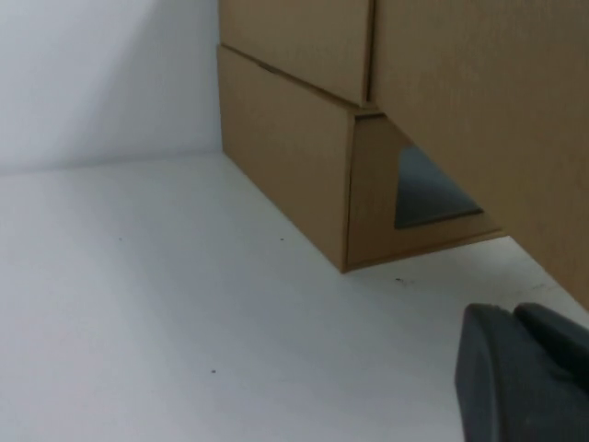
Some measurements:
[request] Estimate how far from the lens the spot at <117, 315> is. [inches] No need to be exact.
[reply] ~17in
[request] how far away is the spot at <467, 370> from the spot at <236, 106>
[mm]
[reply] ~586mm
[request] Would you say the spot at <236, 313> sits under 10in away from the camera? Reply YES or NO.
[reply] NO
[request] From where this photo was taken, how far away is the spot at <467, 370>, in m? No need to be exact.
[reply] ~0.11m
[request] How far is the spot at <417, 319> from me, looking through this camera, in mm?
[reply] ~425mm
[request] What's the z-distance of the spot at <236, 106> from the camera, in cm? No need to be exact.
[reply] ~66cm
